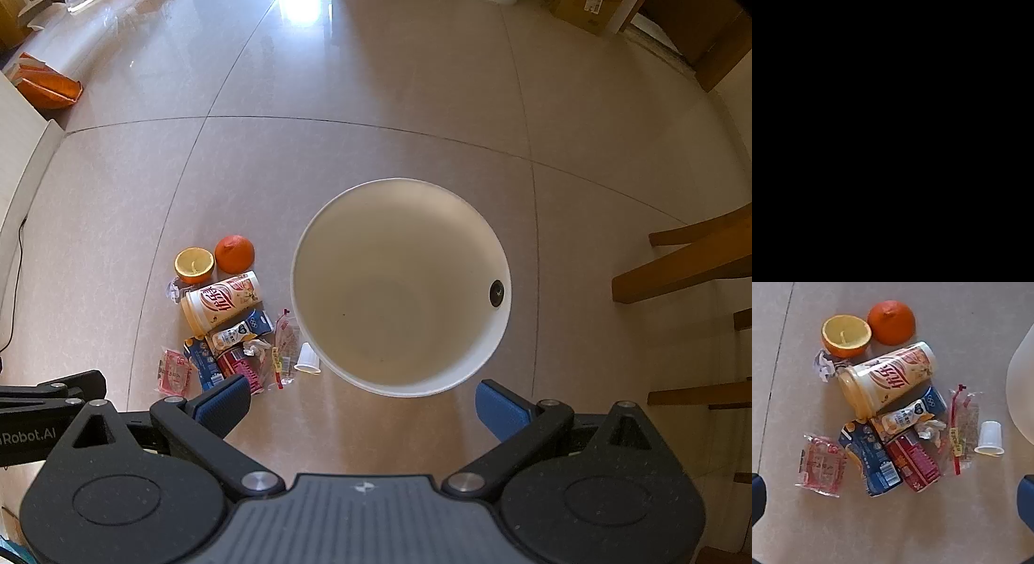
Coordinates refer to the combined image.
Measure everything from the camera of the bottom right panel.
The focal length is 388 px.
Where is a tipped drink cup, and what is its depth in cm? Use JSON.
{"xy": [889, 377], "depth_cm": 53.8}
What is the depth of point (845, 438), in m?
0.546
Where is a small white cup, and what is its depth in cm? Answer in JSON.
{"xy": [989, 439], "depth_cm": 55.0}
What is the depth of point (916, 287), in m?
0.641
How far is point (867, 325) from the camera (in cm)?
60.0
